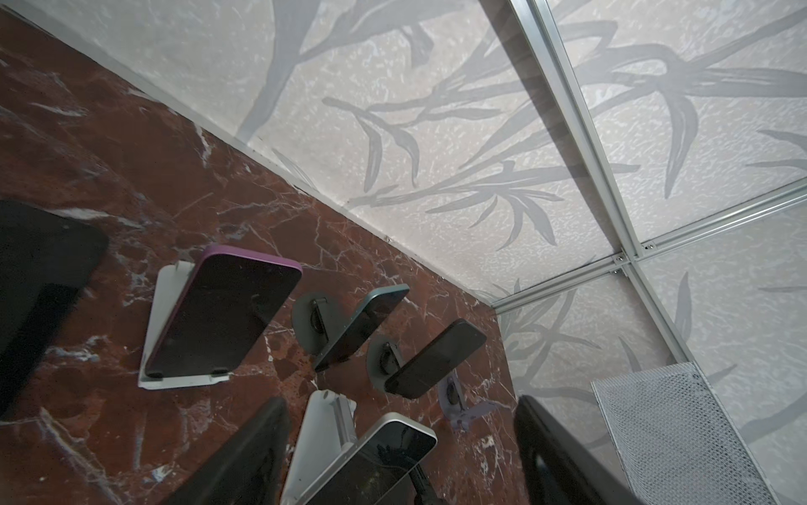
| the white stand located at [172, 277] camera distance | 28.2 cm |
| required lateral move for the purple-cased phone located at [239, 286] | Left |
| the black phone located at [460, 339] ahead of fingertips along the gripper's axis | 22.6 cm |
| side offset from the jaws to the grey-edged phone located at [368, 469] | Left: 2.9 cm |
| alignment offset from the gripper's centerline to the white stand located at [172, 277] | Left: 22.6 cm, down: 6.1 cm |
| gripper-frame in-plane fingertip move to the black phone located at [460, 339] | Right: 8.2 cm, down: 17.9 cm |
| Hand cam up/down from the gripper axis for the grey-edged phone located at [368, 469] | Down |
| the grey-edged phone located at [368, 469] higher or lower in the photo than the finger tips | Lower |
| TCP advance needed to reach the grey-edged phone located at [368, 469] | 8.7 cm |
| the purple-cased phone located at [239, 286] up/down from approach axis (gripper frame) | Down: 2.7 cm |
